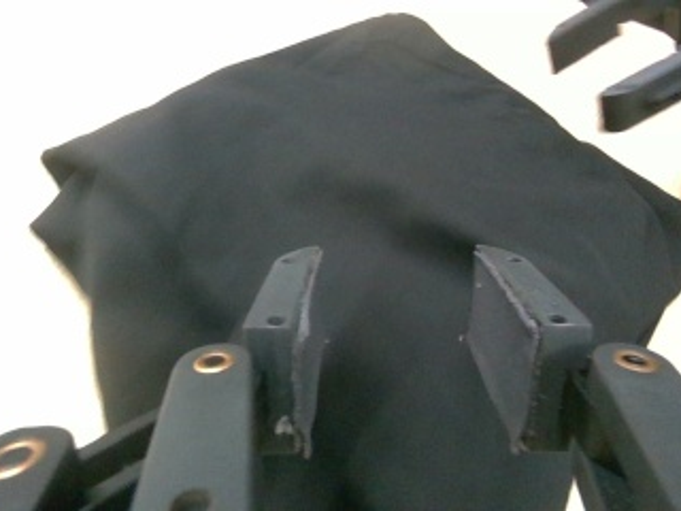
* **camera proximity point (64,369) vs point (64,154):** Point (64,369).
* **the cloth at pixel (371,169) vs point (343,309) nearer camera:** Point (343,309).
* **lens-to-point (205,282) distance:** 19.2 centimeters.
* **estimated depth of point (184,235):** 20.3 centimeters.
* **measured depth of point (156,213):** 20.5 centimeters.
